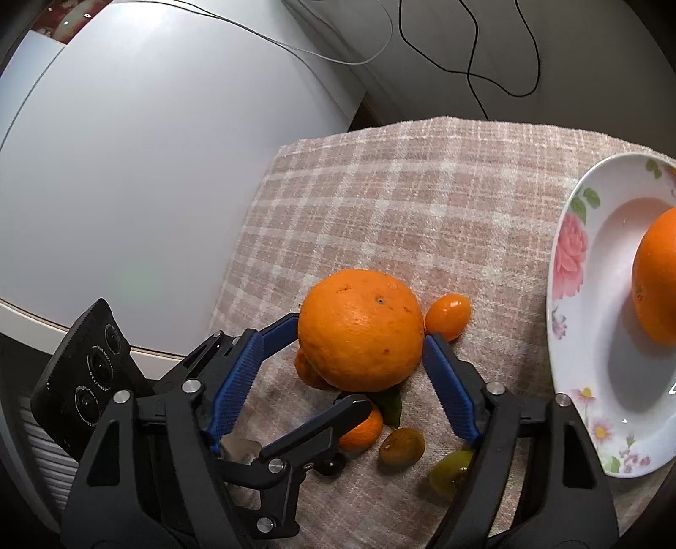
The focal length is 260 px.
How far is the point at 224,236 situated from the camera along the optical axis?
0.342m

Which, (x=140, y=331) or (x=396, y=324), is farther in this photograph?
(x=140, y=331)

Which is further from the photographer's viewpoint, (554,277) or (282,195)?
(282,195)

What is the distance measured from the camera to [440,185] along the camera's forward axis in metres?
0.180

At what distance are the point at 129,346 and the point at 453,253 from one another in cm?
22.1

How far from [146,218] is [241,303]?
16.5cm

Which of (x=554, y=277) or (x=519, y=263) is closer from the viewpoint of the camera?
(x=554, y=277)

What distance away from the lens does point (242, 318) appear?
10.56 inches

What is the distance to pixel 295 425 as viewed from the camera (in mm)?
185

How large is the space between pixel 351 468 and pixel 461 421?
12.6 centimetres

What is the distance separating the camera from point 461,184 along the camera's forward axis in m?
0.170

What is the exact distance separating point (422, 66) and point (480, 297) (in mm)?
445

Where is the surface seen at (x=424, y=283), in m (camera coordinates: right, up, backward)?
(0.056, -0.011, -0.167)

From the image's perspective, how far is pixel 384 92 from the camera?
0.472 metres

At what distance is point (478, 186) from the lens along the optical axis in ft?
0.531

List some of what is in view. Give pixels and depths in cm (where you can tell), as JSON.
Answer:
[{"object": "kumquat", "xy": [446, 317], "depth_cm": 13.2}, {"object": "flowered plate", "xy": [570, 253]}, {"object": "checked cloth", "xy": [422, 202], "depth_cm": 18.5}, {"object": "big orange", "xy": [361, 330], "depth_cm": 11.8}]

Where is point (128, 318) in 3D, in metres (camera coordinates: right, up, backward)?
(-0.275, -0.067, -0.251)

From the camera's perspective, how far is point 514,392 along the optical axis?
0.110 meters
